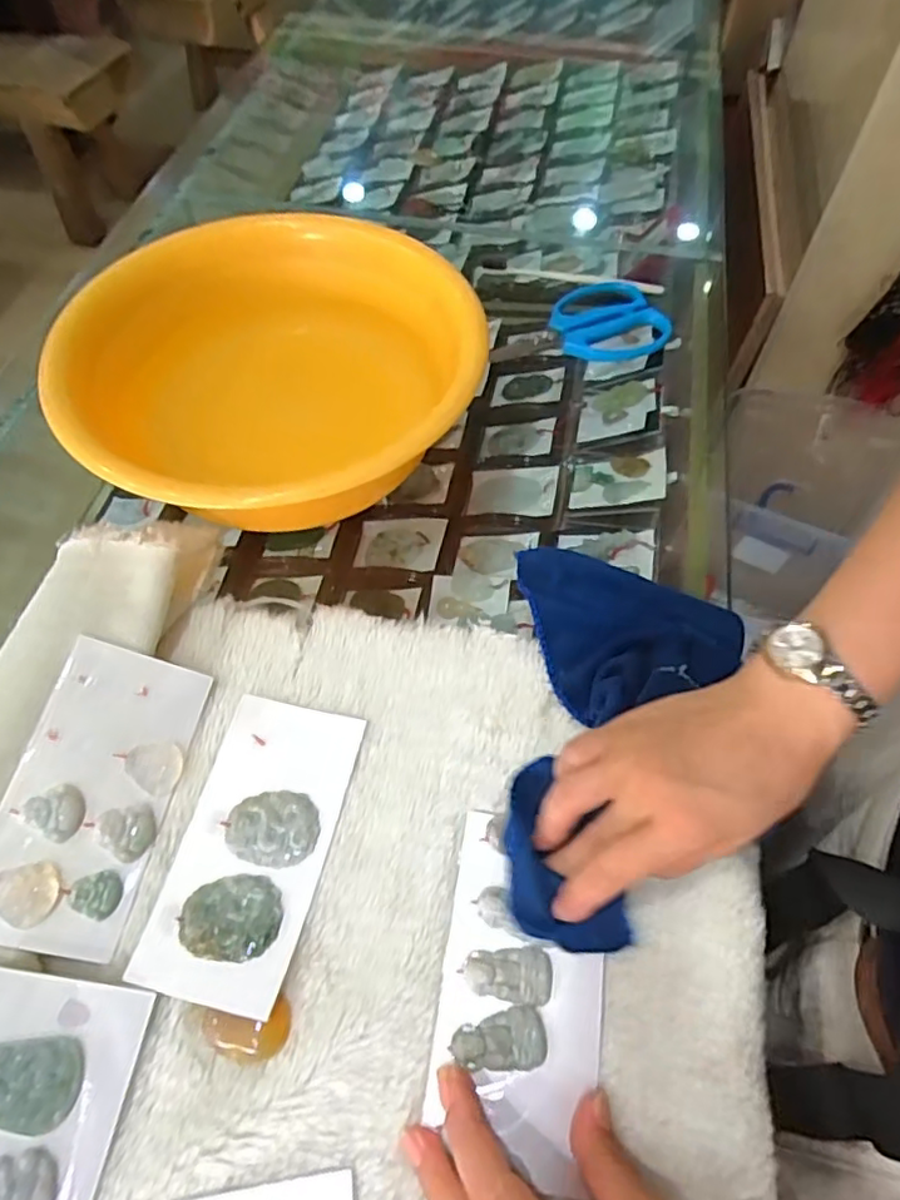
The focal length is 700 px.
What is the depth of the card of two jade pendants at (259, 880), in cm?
37.2
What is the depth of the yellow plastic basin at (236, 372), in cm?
50.2
